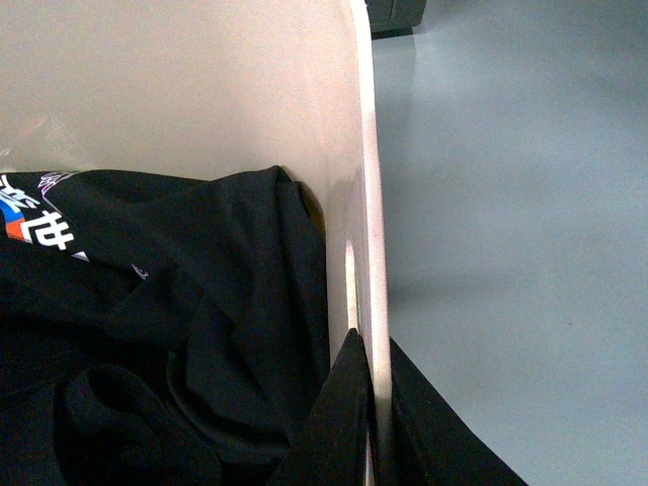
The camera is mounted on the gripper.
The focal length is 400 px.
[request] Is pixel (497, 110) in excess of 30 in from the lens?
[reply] no
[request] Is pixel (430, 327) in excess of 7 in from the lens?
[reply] yes
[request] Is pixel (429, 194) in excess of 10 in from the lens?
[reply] yes
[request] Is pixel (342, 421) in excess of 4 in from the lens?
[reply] no
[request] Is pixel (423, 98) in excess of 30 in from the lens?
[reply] no
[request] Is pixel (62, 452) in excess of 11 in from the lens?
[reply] no
